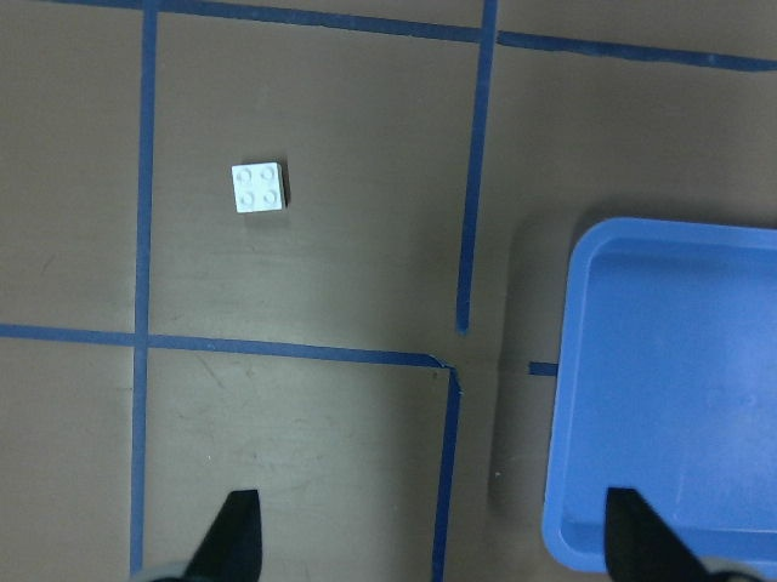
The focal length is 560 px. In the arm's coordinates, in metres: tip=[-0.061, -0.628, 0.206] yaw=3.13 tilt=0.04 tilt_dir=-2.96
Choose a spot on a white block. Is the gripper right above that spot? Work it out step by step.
White block: at (257, 182)
Where the gripper would land: (396, 330)
Gap right in the image: about -0.098 m
Gap up in the image: about 0.113 m
Image right, in the arm's axes = (cos(yaw), sin(yaw)) = (cos(3.13), sin(3.13)) = (-1.000, 0.012)
Image up, in the arm's axes = (-sin(yaw), cos(yaw)) = (-0.012, -1.000)
Move = gap right * image right + gap up * image up = -0.098 * (-1.000, 0.012) + 0.113 * (-0.012, -1.000) = (0.097, -0.114) m
Goal = tip + move = (-0.061, -0.628) + (0.097, -0.114) = (0.036, -0.742) m
Distance to move = sqrt(0.097^2 + (-0.114)^2) = 0.150 m
Lined up (within 0.02 m)? 0.150 >= 0.02, so no
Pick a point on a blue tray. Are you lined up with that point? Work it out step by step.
Blue tray: at (664, 412)
Where the gripper would land: (396, 330)
Gap right in the image: about 0.210 m
Gap up in the image: about -0.070 m
Image right, in the arm's axes = (cos(yaw), sin(yaw)) = (cos(3.13), sin(3.13)) = (-1.000, 0.012)
Image up, in the arm's axes = (-sin(yaw), cos(yaw)) = (-0.012, -1.000)
Move = gap right * image right + gap up * image up = 0.210 * (-1.000, 0.012) + (-0.070) * (-0.012, -1.000) = (-0.209, 0.073) m
Goal = tip + move = (-0.061, -0.628) + (-0.209, 0.073) = (-0.270, -0.555) m
Distance to move = sqrt((-0.209)^2 + 0.073^2) = 0.221 m
Lined up (within 0.02 m)? 0.221 >= 0.02, so no
